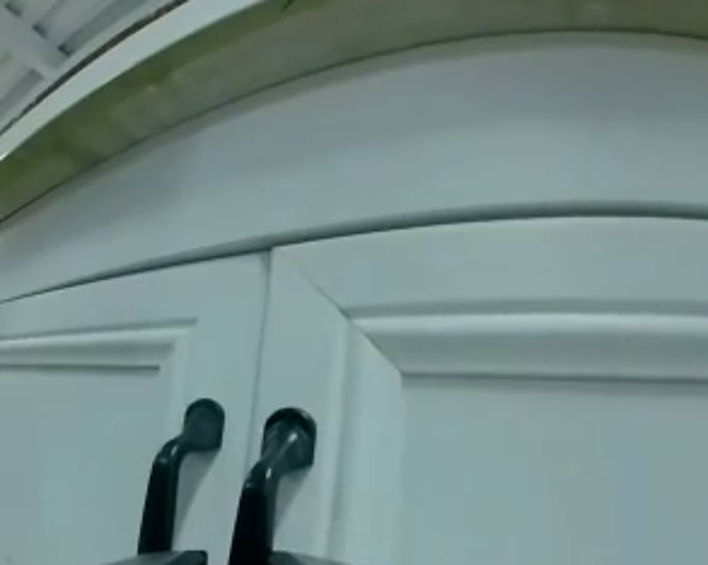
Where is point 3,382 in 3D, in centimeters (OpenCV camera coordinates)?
(-22.0, 5.3, 15.6)

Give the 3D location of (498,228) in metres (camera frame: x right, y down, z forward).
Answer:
(0.044, -0.017, 0.116)

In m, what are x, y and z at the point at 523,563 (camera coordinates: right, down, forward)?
(0.048, 0.066, 0.076)

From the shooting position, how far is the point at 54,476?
0.118 meters

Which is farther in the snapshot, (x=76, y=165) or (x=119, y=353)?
(x=76, y=165)

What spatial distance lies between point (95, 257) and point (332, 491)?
0.561 ft

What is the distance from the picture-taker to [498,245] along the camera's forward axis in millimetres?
114

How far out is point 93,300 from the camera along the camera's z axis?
154mm

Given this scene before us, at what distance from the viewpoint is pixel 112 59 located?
17.4 cm

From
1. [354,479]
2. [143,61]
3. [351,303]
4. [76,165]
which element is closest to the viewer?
[354,479]

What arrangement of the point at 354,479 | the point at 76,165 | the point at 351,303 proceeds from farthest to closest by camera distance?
1. the point at 76,165
2. the point at 351,303
3. the point at 354,479

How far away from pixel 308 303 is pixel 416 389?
4.4 cm

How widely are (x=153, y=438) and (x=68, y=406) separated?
0.064 meters

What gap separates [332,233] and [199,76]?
0.384 ft

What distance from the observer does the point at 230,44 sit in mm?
160

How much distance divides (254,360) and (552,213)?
0.349 feet

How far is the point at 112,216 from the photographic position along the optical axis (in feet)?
0.576

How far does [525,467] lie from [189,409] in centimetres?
10.2

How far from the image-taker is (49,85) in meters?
1.668

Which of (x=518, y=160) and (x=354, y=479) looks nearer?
(x=354, y=479)

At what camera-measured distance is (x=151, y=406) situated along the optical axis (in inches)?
4.73

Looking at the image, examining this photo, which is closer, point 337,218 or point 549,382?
point 549,382

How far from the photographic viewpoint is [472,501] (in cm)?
8.6
